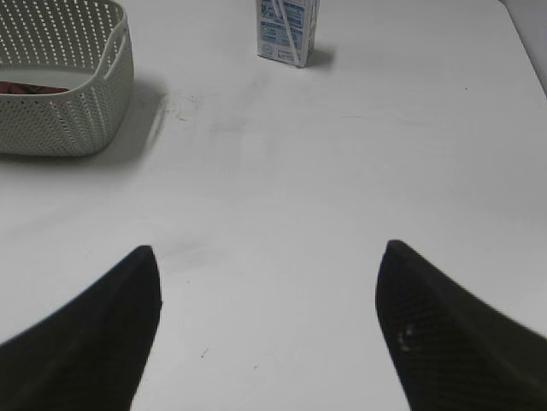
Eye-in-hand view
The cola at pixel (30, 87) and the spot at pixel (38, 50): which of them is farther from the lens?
spot at pixel (38, 50)
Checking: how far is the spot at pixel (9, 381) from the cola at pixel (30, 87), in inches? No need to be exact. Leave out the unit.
16
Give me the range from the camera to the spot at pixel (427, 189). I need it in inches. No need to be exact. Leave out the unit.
16
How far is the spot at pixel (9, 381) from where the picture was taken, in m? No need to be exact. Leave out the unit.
0.06
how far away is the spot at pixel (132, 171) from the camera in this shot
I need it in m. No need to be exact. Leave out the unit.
0.40
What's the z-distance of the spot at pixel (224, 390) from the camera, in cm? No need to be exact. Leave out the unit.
29
